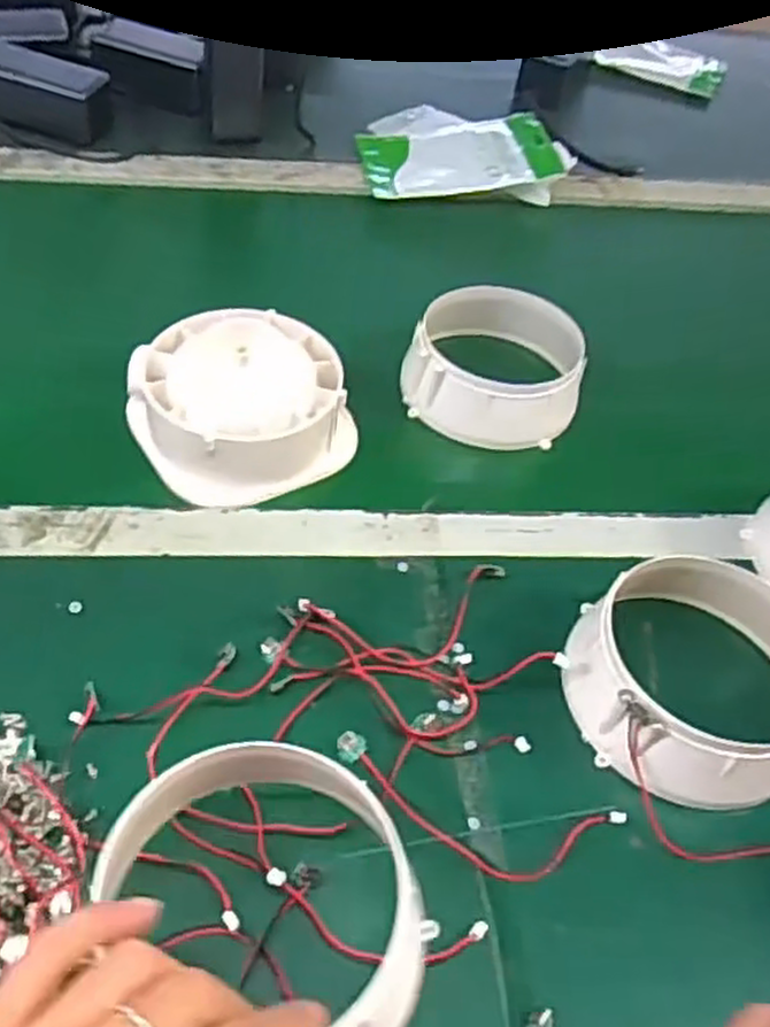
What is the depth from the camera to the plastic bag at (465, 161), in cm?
86.0
